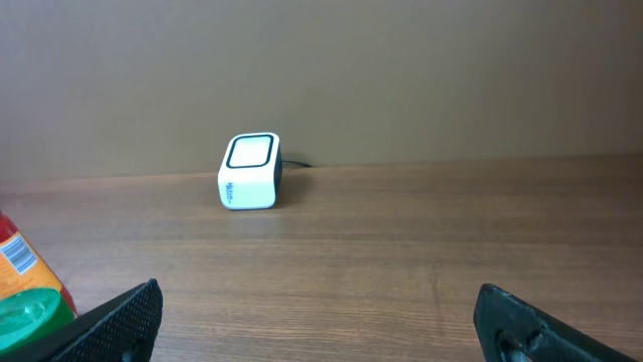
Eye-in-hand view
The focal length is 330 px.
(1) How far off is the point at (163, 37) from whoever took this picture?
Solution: The depth is 56.8 centimeters.
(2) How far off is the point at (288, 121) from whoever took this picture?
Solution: The depth is 61.0 centimeters.
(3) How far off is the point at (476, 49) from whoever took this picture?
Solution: The depth is 52.1 centimeters.
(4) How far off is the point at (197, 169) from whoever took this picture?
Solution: The depth is 67.8 centimeters.
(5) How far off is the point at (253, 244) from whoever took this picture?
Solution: The depth is 43.6 centimeters.
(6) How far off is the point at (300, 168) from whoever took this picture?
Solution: The depth is 64.4 centimeters.
